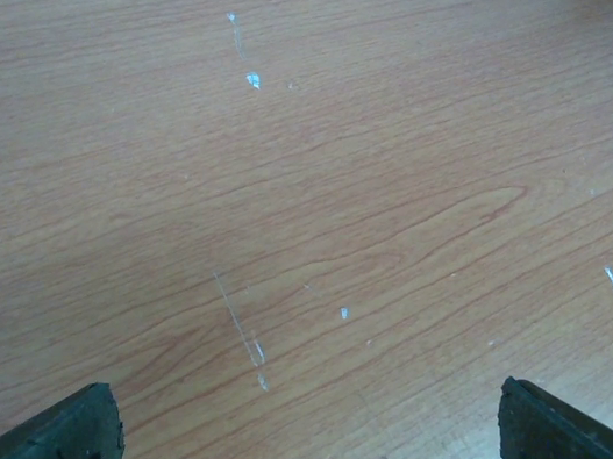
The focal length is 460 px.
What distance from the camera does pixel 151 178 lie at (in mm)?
177

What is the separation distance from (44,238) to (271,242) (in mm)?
82

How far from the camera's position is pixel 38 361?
0.15 meters

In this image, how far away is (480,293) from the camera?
191mm

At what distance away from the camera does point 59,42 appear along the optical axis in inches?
7.37

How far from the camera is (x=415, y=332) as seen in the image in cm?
17.9

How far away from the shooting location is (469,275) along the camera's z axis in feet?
0.63

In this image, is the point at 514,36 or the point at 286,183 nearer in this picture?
the point at 286,183

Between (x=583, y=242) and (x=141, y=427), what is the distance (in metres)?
0.20

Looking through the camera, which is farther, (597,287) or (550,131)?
(550,131)

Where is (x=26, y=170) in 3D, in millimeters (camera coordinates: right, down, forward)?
(-104, -22, 167)

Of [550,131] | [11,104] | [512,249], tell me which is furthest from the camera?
[550,131]

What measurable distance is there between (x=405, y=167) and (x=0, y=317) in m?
0.17

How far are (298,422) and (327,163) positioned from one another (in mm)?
104

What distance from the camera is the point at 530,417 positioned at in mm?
79

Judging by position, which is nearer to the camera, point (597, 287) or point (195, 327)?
point (195, 327)

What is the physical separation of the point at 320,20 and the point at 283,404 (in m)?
0.17

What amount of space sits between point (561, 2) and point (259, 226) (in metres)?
0.22

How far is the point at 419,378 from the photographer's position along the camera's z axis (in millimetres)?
173

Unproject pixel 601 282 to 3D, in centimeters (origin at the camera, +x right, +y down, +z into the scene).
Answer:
(13.4, 2.4, 20.5)

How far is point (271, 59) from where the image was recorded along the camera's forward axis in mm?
207

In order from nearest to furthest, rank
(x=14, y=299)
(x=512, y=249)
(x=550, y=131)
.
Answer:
(x=14, y=299), (x=512, y=249), (x=550, y=131)

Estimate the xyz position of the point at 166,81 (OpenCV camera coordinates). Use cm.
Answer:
(-5.9, -6.2, 19.2)
